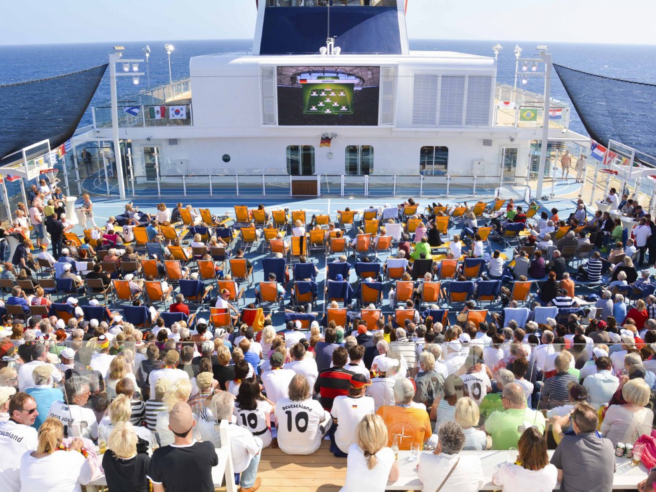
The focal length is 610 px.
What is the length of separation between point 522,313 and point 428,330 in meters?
2.19

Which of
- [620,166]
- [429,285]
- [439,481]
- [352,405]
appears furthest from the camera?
[620,166]

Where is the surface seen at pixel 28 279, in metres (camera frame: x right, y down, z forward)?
(-6.00, 0.66, 12.07)

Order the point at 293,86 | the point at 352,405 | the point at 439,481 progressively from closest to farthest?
the point at 439,481, the point at 352,405, the point at 293,86

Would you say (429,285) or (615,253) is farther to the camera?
(615,253)

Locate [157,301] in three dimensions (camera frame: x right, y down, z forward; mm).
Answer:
(-3515, 1137, 12482)

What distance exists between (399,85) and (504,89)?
20.7 ft

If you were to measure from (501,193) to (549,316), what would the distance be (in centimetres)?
1186

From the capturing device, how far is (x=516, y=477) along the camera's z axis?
459 centimetres

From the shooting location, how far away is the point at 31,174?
695 inches

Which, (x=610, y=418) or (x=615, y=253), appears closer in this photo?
(x=610, y=418)

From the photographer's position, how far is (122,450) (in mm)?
4567

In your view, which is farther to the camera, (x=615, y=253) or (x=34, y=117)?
(x=34, y=117)

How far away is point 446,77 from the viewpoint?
846 inches

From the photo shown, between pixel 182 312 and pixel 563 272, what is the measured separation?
311 inches

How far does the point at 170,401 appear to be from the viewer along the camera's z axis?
570 cm

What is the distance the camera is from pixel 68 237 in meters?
15.1

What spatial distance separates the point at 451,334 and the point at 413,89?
1442 centimetres

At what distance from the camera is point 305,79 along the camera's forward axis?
20.9 meters

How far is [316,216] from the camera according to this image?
678 inches

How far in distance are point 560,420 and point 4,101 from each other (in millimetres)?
17408

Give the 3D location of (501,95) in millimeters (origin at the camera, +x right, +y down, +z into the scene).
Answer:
(7321, -6329, 25684)

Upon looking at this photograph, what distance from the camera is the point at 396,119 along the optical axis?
21.8 metres
